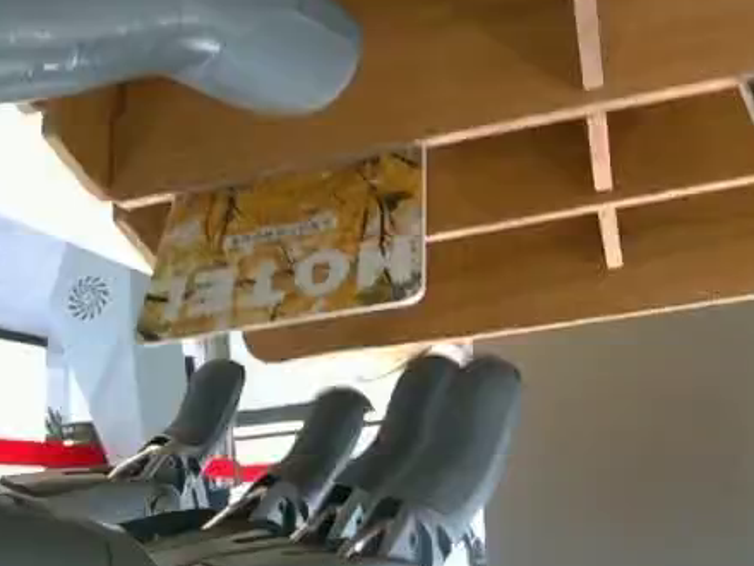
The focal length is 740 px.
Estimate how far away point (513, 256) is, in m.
0.195
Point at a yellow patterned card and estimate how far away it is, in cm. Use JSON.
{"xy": [297, 247], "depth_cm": 14.0}
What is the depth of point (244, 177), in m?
0.154
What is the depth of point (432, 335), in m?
0.192
